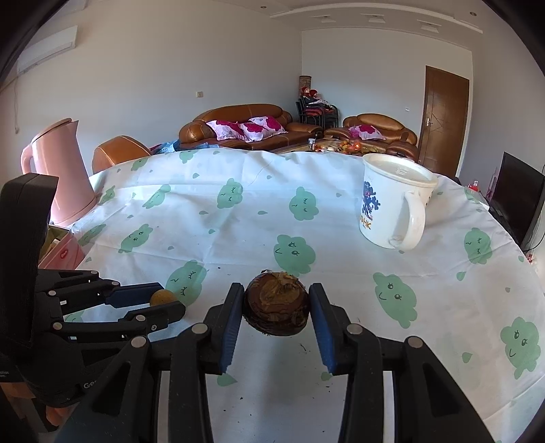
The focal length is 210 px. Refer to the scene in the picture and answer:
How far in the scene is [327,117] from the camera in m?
3.38

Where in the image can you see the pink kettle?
(61,177)

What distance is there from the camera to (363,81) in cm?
292.1

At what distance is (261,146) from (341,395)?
8.159 ft

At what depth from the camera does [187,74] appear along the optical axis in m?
1.98

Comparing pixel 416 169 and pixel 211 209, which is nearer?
pixel 416 169

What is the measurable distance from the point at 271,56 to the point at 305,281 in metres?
4.22

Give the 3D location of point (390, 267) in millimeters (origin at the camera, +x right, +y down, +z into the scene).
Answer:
(128, 36, 206)

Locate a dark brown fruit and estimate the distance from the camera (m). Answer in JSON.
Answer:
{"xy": [277, 303], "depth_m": 0.105}

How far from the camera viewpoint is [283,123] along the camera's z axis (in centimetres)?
312.9

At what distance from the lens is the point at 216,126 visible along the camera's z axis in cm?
219.6

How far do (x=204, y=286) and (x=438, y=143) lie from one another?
4306 millimetres

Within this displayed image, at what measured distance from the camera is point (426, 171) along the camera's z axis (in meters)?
0.20

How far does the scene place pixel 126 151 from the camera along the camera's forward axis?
3.432ft

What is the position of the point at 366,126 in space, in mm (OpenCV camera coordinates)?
(1483, -1766, 2846)

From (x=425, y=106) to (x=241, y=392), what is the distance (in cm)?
435.8

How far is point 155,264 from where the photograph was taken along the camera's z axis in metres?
0.21

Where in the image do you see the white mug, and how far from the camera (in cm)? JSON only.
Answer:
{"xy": [392, 201], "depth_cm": 19.6}

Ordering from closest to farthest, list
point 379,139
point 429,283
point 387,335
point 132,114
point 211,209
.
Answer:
1. point 387,335
2. point 429,283
3. point 211,209
4. point 132,114
5. point 379,139

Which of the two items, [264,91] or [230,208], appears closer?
[230,208]
